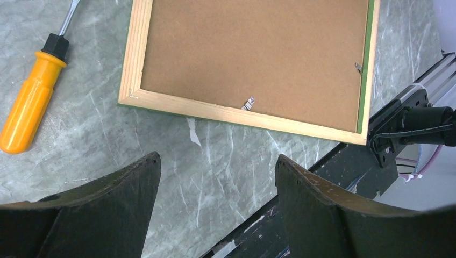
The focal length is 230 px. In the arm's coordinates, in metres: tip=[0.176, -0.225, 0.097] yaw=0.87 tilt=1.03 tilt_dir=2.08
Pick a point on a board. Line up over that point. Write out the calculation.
Board: at (217, 53)
Spot straight below the gripper: (176, 151)
Error right in the image ~ 0.034 m
Error up in the image ~ 0.097 m
Image right, in the arm's axes = (cos(yaw), sin(yaw)) = (cos(0.87), sin(0.87)) = (0.645, 0.764)
Image up, in the arm's axes = (-sin(yaw), cos(yaw)) = (-0.764, 0.645)
Move = error right * image right + error up * image up = 0.034 * (0.645, 0.764) + 0.097 * (-0.764, 0.645) = (-0.052, 0.089) m
New position = tip + move = (0.176, -0.225) + (-0.052, 0.089) = (0.124, -0.136) m
Distance to move = sqrt((-0.052)**2 + 0.089**2) = 0.103 m
Already lined up (within 0.02 m)? 0.103 >= 0.02, so no
